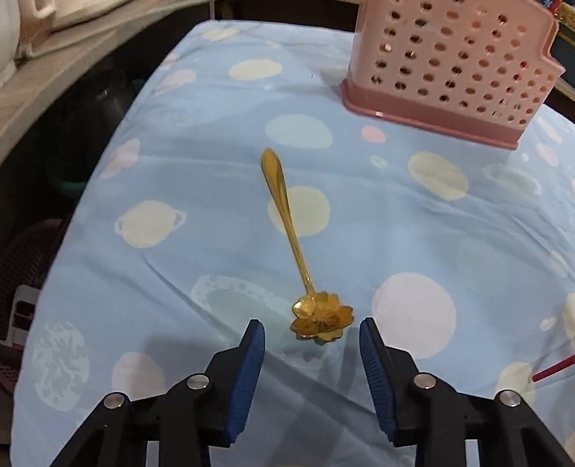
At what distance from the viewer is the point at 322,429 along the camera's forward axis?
10.4 cm

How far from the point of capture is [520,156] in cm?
21.2

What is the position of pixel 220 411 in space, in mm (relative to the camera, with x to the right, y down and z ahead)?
(-19, 47, 67)

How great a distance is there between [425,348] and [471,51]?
20.2 cm

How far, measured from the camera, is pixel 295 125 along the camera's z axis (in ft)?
0.674

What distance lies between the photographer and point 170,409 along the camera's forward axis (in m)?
0.063

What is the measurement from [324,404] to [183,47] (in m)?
0.375

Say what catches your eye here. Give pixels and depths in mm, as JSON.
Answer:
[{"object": "pink perforated utensil holder", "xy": [444, 58], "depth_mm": 163}, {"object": "blue tablecloth", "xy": [453, 243], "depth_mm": 156}, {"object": "gold spoon", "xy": [295, 243], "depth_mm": 153}]

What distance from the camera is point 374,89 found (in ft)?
0.664

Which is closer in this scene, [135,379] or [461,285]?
[135,379]

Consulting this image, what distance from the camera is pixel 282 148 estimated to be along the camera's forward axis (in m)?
0.191

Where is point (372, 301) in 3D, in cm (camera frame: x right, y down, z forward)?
(4.2, 3.3, 13.7)

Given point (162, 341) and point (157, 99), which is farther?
point (157, 99)

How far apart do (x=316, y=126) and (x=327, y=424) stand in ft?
0.624

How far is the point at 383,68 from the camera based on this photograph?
0.608 feet

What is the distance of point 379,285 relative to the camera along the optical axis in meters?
0.141

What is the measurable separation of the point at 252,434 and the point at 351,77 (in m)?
0.250

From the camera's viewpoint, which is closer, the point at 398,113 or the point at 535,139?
the point at 398,113
